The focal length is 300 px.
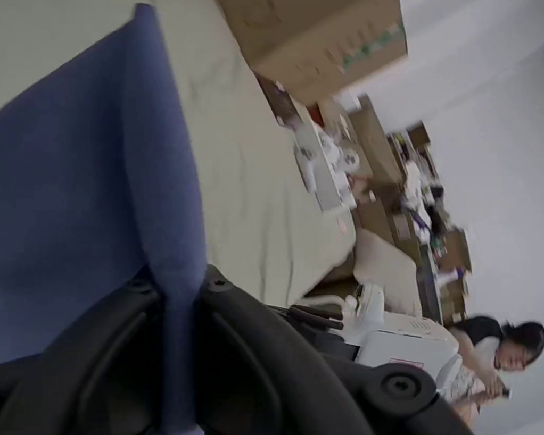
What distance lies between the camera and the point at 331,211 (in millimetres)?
894

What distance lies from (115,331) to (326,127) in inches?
50.47

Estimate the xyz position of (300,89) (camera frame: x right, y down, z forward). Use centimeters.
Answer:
(11.9, -44.6, 102.3)

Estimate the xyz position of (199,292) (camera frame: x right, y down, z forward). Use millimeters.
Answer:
(-22, 24, 94)

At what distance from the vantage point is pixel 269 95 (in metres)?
0.833

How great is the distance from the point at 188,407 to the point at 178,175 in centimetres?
7.8

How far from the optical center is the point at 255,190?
571 millimetres

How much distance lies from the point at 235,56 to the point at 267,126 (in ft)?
0.687

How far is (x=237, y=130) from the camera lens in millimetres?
582

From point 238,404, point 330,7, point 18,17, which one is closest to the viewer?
point 238,404

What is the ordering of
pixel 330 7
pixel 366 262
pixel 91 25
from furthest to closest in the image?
pixel 366 262, pixel 330 7, pixel 91 25

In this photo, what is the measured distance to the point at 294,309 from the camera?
343 mm

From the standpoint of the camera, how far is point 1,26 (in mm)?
178

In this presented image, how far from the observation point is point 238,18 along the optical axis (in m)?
0.786

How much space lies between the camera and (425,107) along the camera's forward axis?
8.742ft

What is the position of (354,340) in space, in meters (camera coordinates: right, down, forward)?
(0.089, 0.126, 0.298)

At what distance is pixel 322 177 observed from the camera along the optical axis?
2.890 feet

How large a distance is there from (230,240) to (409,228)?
4.221ft

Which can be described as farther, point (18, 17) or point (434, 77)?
point (434, 77)

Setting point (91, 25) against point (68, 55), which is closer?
point (68, 55)

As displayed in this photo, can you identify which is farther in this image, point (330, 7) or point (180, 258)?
point (330, 7)

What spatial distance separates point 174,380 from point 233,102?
601mm

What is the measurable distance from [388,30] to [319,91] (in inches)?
14.35
